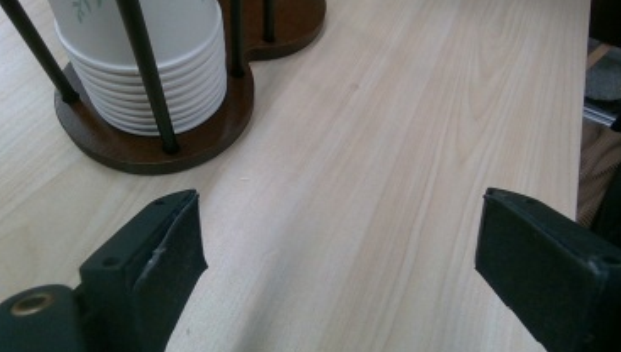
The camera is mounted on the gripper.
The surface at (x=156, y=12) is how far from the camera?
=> 13.9 cm.
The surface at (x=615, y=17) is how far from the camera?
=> 134.8 cm.
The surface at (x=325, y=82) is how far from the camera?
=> 24.2 cm.
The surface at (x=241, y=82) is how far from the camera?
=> 21.7 cm.
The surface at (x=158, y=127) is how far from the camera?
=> 16.7 cm.
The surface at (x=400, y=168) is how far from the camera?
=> 21.3 cm.
